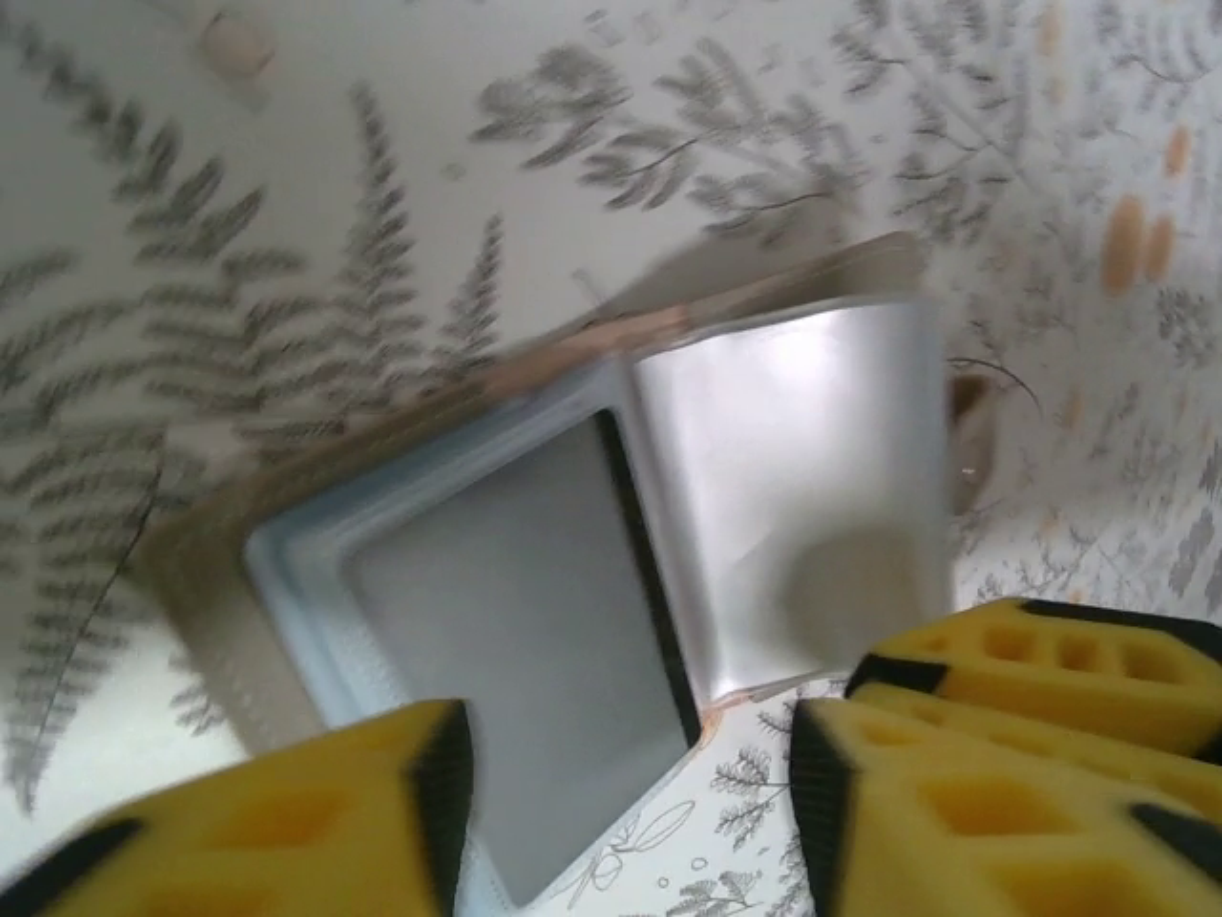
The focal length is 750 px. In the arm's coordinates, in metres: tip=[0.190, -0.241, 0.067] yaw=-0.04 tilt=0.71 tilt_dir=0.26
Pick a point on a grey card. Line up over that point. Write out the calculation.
Grey card: at (516, 612)
Spot straight below the gripper: (467, 614)
Offset right in the image ≈ 0.010 m
Offset up in the image ≈ -0.003 m
Image right, in the arm's axes = (cos(yaw), sin(yaw)) = (cos(-0.04), sin(-0.04)) = (0.999, -0.040)
Image up, in the arm's axes = (-sin(yaw), cos(yaw)) = (0.040, 0.999)
Move = offset right × image right + offset up × image up = 0.010 × (0.999, -0.040) + (-0.003) × (0.040, 0.999) = (0.010, -0.003) m
New position = tip + move = (0.190, -0.241) + (0.010, -0.003) = (0.200, -0.244) m
Length of the move = √(0.010² + (-0.003)²) = 0.010 m
Lined up before the move (within 0.02 m)? 0.010 < 0.02, so yes
